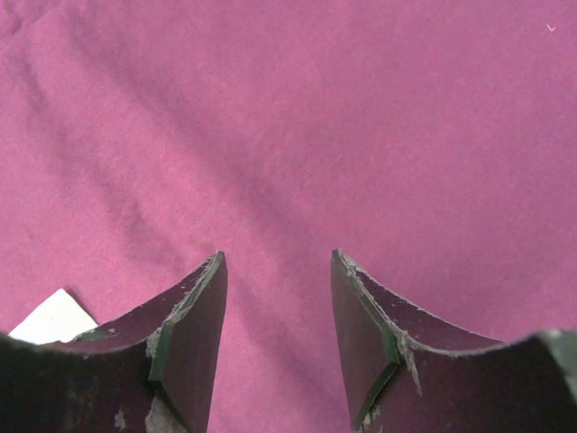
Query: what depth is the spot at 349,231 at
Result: 21.8 centimetres
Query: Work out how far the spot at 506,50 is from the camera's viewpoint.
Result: 23.7 centimetres
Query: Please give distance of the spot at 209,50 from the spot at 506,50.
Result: 17.8 centimetres
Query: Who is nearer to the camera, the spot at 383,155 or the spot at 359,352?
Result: the spot at 359,352
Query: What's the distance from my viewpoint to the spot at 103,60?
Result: 21.5 centimetres
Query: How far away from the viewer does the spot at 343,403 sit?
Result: 20.8 centimetres
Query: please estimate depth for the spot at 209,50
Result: 22.1 centimetres
